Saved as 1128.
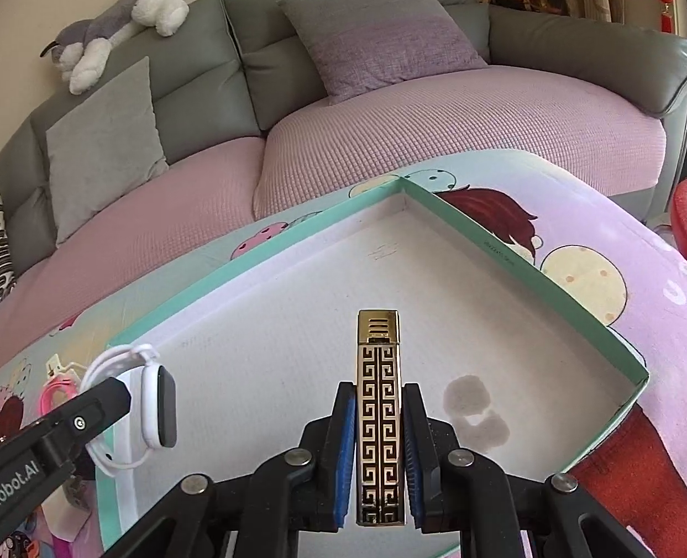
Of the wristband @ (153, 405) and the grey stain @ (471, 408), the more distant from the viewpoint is the grey stain.
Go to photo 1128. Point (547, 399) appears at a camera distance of 5.4 inches.
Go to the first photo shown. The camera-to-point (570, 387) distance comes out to 5.4 inches.
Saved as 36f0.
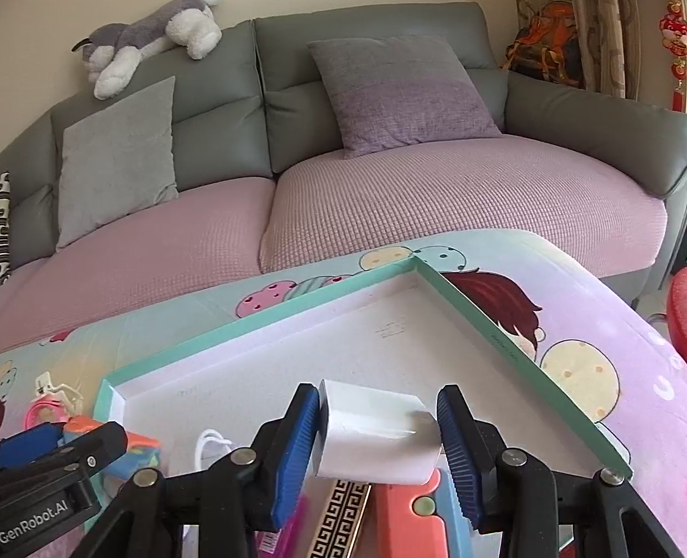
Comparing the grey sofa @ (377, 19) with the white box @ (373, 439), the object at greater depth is the grey sofa.
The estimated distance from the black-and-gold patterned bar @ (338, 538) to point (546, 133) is 38.2 inches.
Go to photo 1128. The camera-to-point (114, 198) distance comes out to 27.2 inches.
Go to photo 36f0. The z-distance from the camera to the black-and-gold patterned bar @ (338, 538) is 4.9 inches.
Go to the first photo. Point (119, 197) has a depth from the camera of 27.4 inches.
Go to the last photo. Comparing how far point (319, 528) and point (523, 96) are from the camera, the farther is point (523, 96).
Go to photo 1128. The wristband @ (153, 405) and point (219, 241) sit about 10.2 inches from each other.
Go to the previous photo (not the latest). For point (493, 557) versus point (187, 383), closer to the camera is point (493, 557).
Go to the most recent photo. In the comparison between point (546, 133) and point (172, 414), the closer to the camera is point (172, 414).
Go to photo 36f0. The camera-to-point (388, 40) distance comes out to 29.6 inches.
